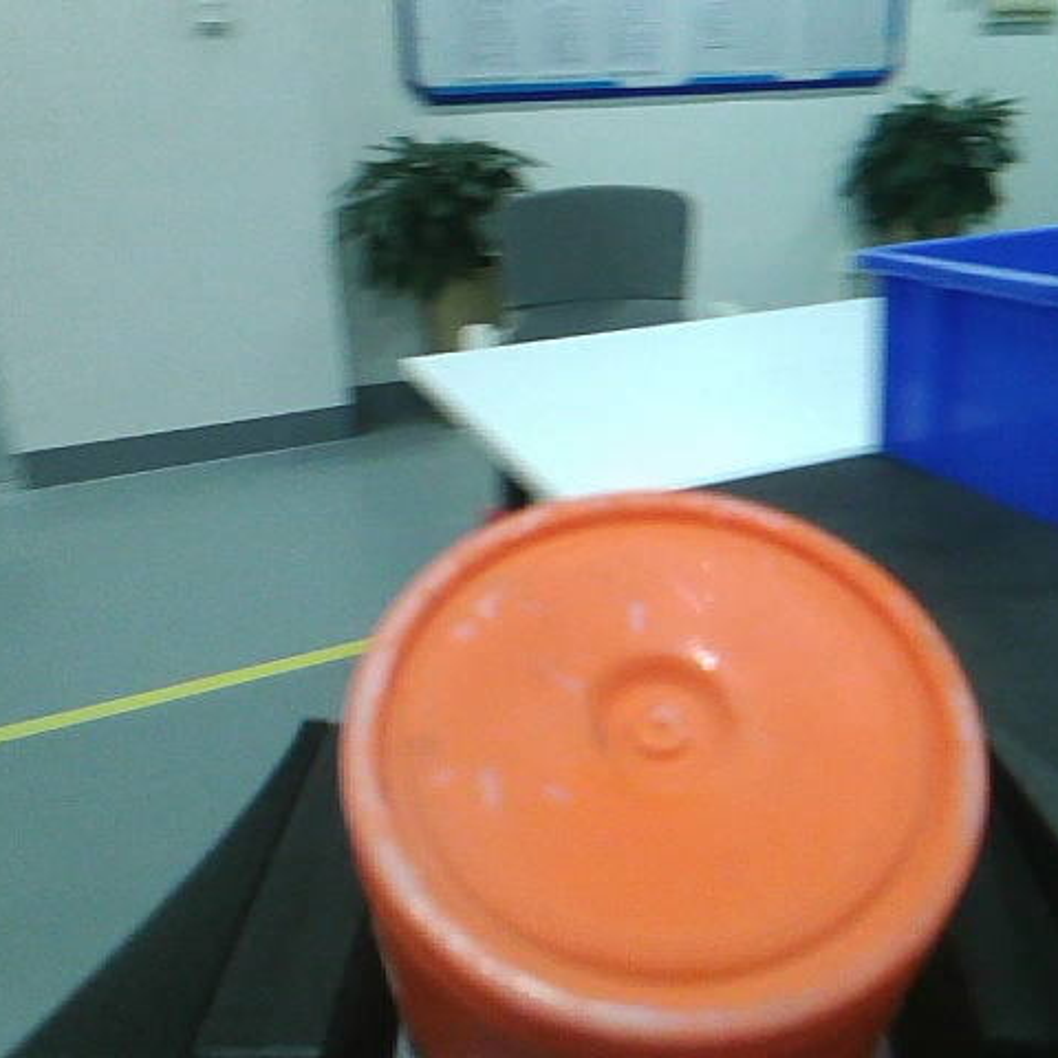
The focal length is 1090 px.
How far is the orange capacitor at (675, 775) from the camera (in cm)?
8.4
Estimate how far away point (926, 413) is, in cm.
88.3
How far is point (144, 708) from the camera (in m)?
2.32
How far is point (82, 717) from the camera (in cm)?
229.9
